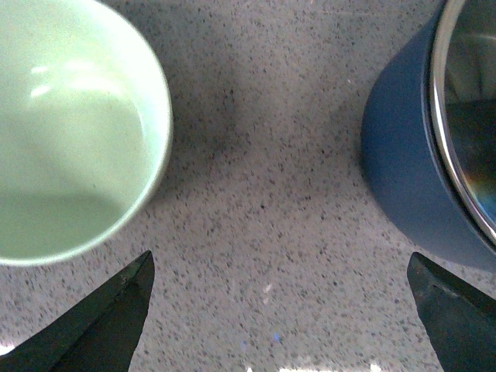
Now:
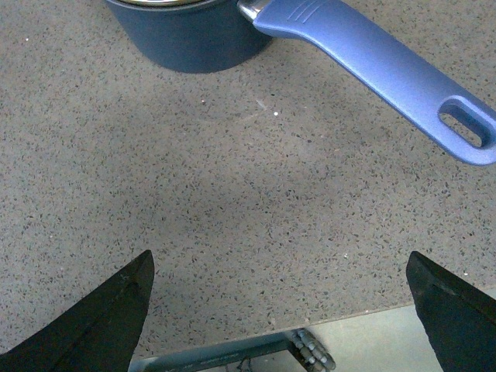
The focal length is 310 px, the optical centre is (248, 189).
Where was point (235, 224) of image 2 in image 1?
out of view
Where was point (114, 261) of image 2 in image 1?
out of view
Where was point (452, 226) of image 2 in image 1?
out of view
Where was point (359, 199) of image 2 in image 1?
out of view
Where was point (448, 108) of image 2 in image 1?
out of view
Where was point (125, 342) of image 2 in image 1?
on the gripper
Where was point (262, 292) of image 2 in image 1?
out of view
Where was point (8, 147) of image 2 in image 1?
hidden
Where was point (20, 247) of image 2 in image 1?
out of view
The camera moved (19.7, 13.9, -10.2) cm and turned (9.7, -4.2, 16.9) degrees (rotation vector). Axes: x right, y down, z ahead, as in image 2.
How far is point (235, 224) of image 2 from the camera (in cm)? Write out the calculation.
In image 1: out of view, so can't triangulate
Depth by eye ≈ 25.0 cm
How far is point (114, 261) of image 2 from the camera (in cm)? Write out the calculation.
In image 1: out of view, so can't triangulate
Depth by eye ≈ 25.3 cm
